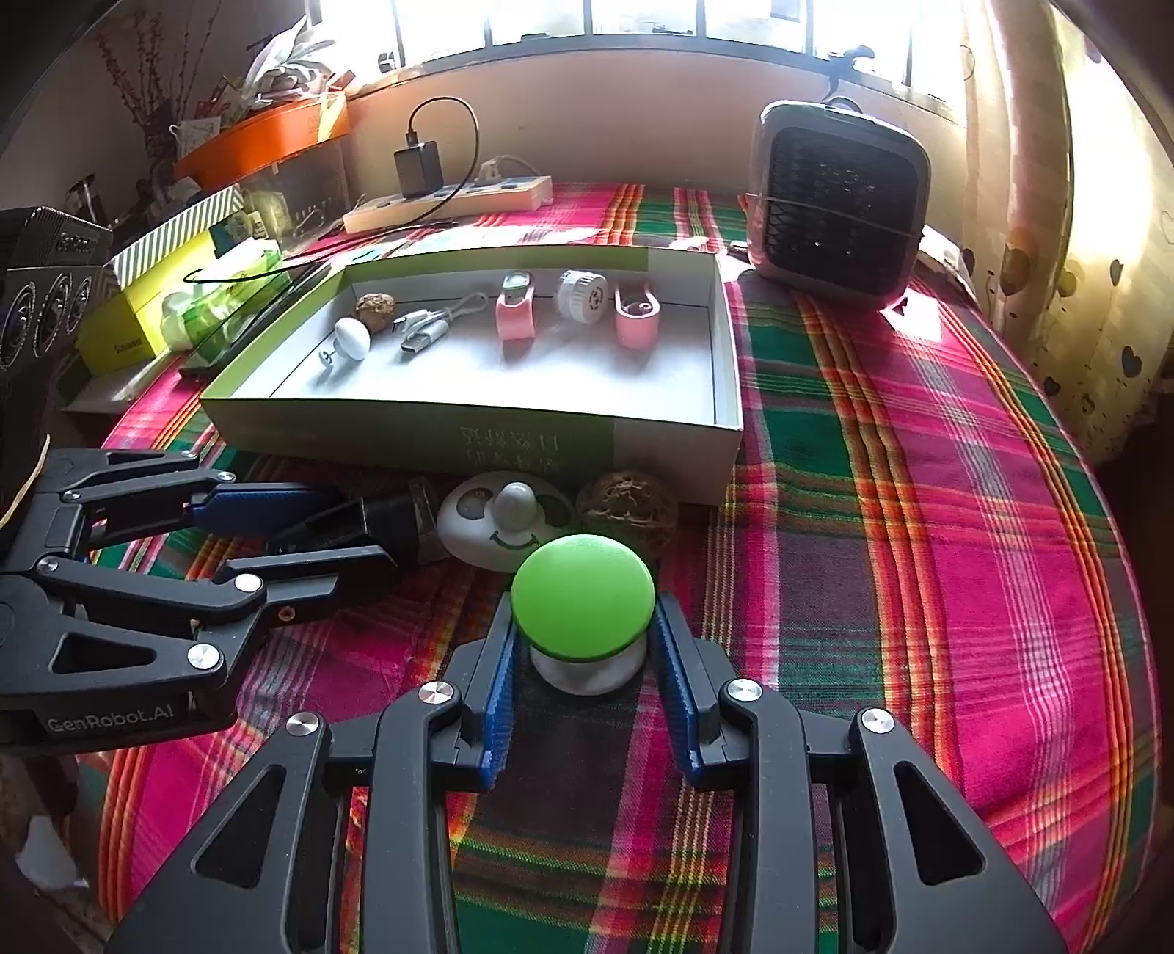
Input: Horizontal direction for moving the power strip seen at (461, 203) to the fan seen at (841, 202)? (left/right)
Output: Right.
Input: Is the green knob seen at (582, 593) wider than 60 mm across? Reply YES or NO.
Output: NO.
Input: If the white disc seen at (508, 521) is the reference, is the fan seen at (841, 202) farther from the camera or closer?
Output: Farther.
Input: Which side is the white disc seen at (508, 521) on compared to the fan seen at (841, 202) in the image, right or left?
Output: Left.
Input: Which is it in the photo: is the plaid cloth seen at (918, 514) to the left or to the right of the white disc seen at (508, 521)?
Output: Right.
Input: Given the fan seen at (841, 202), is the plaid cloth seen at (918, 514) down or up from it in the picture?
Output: Down.
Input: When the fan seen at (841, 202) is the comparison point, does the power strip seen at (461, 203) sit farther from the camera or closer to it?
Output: Farther.
